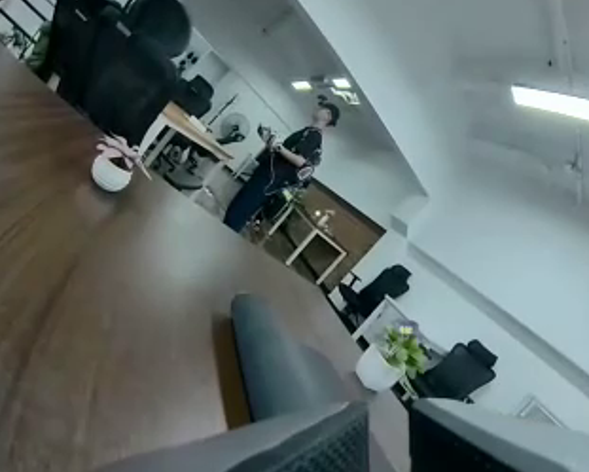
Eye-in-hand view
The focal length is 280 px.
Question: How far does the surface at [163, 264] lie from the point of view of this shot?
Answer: Roughly 40.0 centimeters.

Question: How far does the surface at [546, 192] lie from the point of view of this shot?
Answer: Roughly 234.3 centimeters.

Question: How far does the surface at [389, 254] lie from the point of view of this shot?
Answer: Roughly 360.7 centimeters.

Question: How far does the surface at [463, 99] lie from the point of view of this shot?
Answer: Roughly 292.0 centimeters.

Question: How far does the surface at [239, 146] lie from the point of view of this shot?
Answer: Roughly 589.0 centimeters.

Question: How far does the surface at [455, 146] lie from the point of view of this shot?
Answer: Roughly 318.9 centimeters.

